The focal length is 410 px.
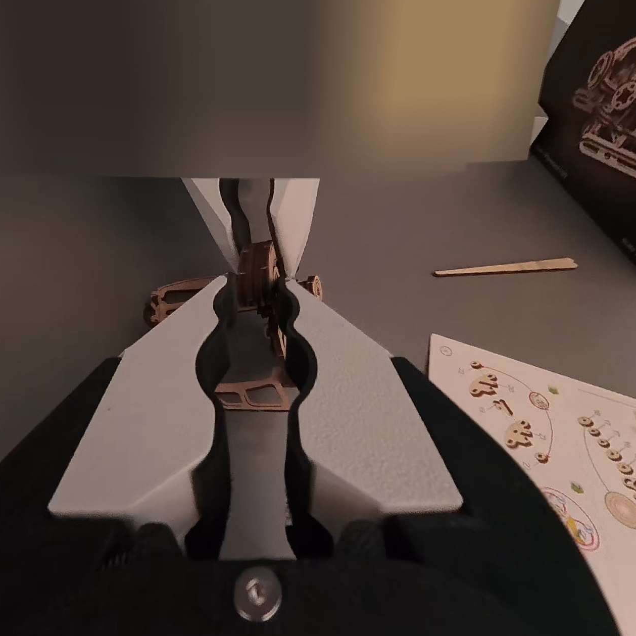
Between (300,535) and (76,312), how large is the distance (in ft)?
0.50

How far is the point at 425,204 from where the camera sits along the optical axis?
315mm

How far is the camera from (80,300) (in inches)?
8.00

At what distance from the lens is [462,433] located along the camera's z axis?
0.08 m

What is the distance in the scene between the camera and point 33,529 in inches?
2.21

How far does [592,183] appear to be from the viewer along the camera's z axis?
339 mm

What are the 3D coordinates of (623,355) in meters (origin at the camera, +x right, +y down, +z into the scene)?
(0.171, 0.021, 0.261)

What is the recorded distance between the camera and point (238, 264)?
15.5 cm

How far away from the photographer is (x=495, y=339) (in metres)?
0.25

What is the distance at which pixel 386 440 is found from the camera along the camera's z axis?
0.254 ft

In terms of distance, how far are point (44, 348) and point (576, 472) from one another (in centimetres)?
25.5

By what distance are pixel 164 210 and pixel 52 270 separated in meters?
0.08

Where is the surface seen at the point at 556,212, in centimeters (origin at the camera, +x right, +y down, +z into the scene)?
(17.8, -8.2, 33.9)

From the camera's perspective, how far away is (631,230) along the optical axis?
0.32m

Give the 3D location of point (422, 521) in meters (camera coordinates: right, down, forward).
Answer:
(0.015, 0.031, 0.066)

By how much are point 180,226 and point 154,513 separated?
0.22m
